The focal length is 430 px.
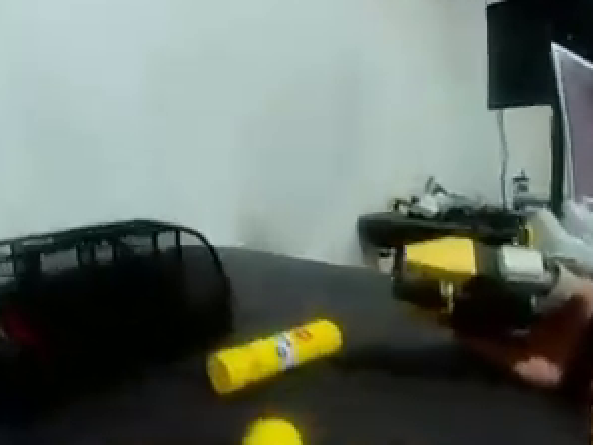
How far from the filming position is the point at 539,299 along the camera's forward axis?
0.861 ft

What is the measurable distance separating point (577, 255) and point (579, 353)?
7.4 cm

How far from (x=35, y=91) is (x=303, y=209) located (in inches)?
29.24

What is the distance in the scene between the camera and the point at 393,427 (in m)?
0.236

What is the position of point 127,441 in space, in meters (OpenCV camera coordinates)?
(-0.096, 0.125, 0.206)

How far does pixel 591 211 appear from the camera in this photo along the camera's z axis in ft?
1.557

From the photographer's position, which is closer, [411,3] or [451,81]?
[411,3]

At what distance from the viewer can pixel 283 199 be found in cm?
106.8

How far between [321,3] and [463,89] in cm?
120.7

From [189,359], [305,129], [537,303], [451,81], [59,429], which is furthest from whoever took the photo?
[451,81]

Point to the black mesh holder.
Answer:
(81, 297)

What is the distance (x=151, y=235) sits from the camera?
396mm

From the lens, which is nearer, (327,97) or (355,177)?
(327,97)

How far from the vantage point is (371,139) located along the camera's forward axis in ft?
4.569

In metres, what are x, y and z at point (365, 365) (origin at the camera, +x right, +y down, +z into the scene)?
(0.058, 0.113, 0.325)

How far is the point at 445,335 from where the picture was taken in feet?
1.287

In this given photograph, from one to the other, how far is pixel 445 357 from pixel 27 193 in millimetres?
601

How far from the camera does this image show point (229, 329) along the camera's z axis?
1.284ft
